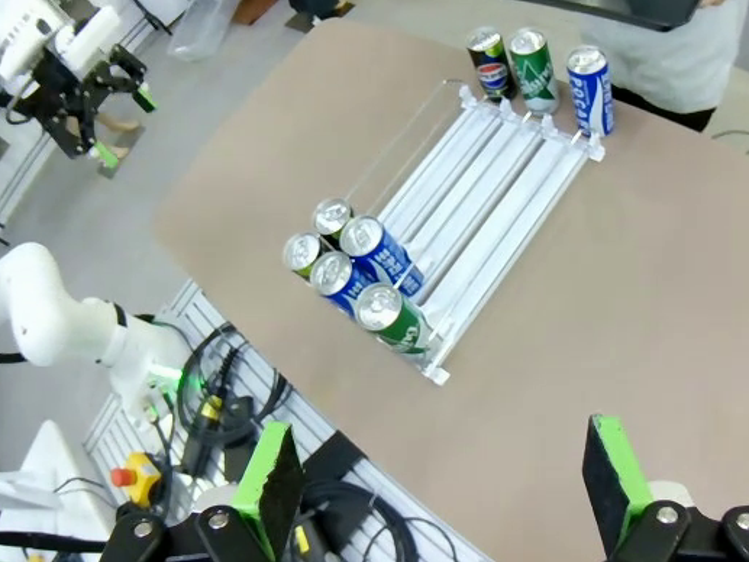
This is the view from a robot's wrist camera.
Prompt: Determine the physical width of the green can located at <532, 63>.
Response: Approximately 0.052 m

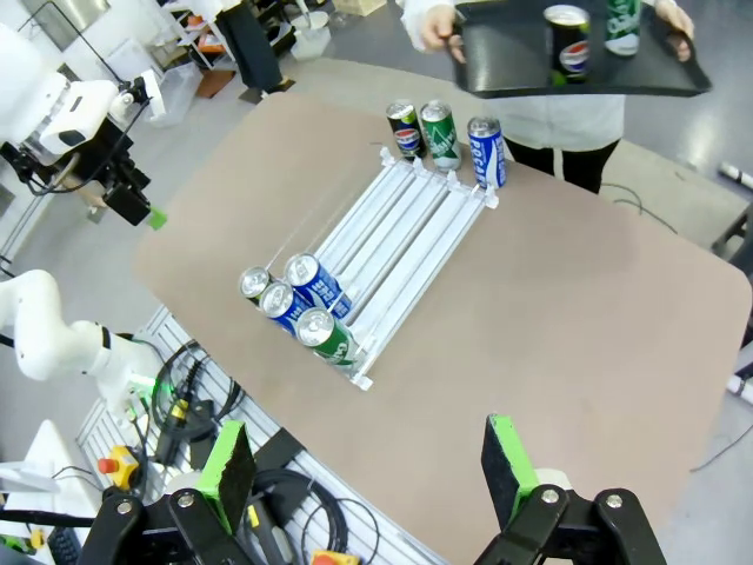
Prompt: Determine the physical width of the Chilsung can located at <307, 276>.
Response: Approximately 0.047 m

